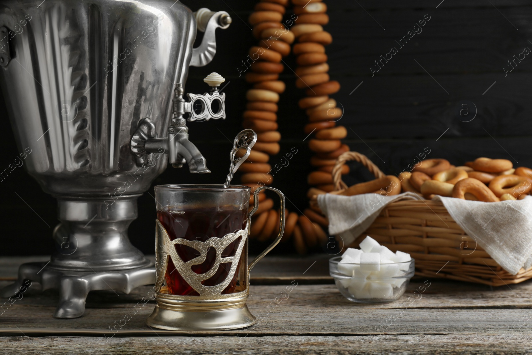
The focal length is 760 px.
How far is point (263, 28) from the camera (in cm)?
82.2
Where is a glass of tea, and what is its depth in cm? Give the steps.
Pixel: (204, 238)
Endpoints: (188, 296), (220, 185)
Size in the image = √((220 - 188)² + (296 - 185)²) = 116 px
True size ≈ 8.5 cm
Distance from the camera = focal length × true size / size in the image = 760 × 8.5 / 116 = 55.7 cm
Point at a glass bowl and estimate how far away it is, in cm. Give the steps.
Pixel: (371, 280)
Endpoints: (330, 273), (408, 281)
Size in the image = √((408 - 330)² + (281 - 273)²) = 78 px
True size ≈ 6.7 cm
Distance from the camera = focal length × true size / size in the image = 760 × 6.7 / 78 = 65.3 cm
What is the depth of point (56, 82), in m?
0.612
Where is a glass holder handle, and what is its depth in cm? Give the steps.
Pixel: (280, 229)
Endpoints: (248, 283), (273, 188)
Size in the image = √((273 - 248)² + (283 - 188)²) = 98 px
True size ≈ 7.5 cm
Distance from the camera = focal length × true size / size in the image = 760 × 7.5 / 98 = 58.2 cm
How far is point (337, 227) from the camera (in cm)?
74.6
